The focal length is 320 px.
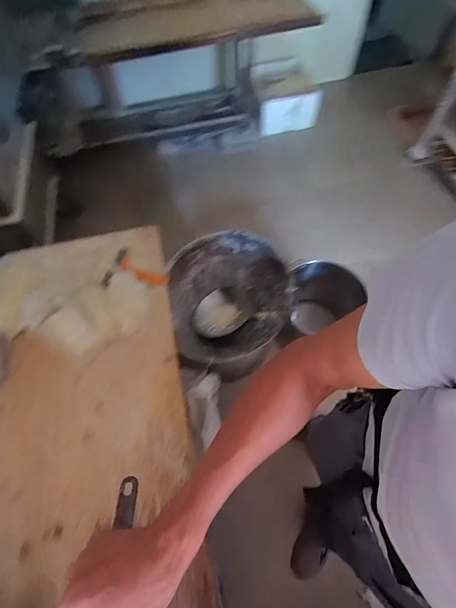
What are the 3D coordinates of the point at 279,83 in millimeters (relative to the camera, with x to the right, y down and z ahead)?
(374, -1590, 2326)

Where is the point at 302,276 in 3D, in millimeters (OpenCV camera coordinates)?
(320, -118, 1393)

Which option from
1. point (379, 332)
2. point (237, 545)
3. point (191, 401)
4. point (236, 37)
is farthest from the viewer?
point (236, 37)

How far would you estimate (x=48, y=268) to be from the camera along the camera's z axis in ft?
2.910

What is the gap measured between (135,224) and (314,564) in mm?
2500

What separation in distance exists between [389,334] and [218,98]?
7.811 ft

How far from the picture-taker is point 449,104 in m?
1.786

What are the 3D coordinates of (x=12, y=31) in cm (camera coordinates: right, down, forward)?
(-101.7, -128.8, 152.4)

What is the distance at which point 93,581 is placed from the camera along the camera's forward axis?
11.04 inches

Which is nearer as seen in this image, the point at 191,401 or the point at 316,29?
the point at 191,401

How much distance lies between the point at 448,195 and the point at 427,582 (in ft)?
7.144

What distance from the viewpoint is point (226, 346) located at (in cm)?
120.4

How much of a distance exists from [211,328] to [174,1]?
2.013m

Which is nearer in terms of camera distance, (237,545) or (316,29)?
(237,545)

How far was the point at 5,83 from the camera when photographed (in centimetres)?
173.2

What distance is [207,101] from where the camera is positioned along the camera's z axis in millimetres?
2201

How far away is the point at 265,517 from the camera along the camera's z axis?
127.3 cm

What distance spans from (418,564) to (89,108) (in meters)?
2.530

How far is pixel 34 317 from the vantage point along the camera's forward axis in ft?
2.668

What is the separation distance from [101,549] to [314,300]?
142.2 cm

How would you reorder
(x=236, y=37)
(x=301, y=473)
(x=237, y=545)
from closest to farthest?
(x=237, y=545), (x=301, y=473), (x=236, y=37)

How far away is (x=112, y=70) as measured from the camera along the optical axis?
5.909 ft

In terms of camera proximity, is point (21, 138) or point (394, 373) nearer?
point (394, 373)
